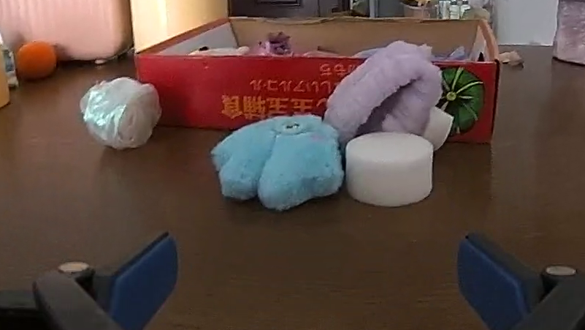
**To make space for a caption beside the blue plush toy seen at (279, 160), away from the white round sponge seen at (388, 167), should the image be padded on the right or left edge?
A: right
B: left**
B

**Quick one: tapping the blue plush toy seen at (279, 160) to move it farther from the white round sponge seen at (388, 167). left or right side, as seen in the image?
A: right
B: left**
A

